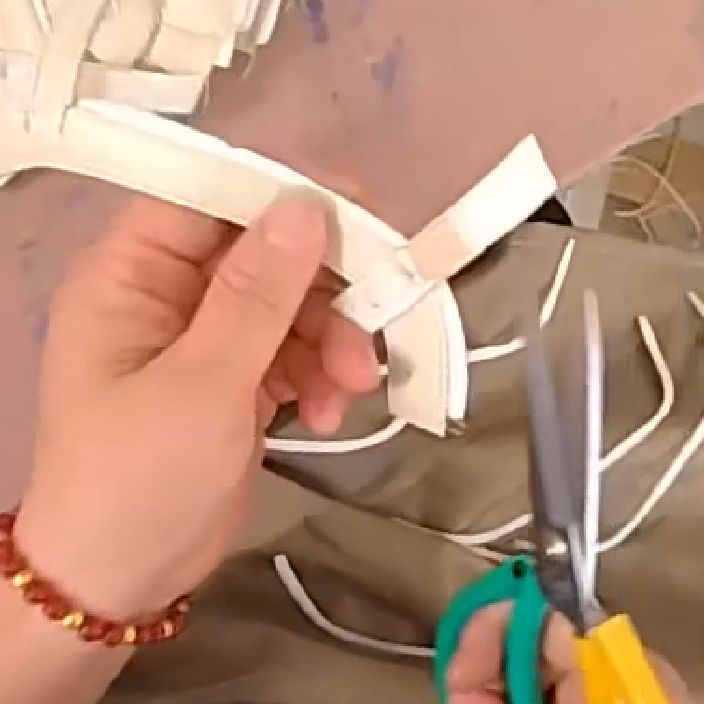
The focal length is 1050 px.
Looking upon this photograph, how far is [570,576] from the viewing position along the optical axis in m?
0.282

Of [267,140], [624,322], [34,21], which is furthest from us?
[624,322]

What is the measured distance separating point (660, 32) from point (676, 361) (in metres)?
0.164

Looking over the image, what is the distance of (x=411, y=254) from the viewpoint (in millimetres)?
261

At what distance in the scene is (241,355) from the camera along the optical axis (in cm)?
25.8

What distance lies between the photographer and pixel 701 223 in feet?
3.643

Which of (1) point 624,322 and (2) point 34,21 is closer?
(2) point 34,21

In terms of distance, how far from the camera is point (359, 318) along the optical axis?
0.277 m

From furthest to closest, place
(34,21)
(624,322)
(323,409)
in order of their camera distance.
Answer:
(624,322), (34,21), (323,409)

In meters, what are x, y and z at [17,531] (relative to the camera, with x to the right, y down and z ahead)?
(-0.083, 0.045, 0.267)

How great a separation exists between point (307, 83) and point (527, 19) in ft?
0.270

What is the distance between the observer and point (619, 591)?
0.486 metres

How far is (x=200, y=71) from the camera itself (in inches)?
13.70

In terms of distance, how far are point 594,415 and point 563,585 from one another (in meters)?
0.053

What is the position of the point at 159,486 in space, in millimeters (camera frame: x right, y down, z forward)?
(-47, 33, 259)

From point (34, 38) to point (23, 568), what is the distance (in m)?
0.166

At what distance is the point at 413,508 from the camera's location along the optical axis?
0.444 meters

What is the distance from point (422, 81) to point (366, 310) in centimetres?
13.2

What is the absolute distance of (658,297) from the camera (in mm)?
499

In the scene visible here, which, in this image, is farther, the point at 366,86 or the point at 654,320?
the point at 654,320

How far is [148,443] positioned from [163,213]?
59 millimetres

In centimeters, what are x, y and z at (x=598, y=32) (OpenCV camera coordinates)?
(8.9, -11.5, 37.6)
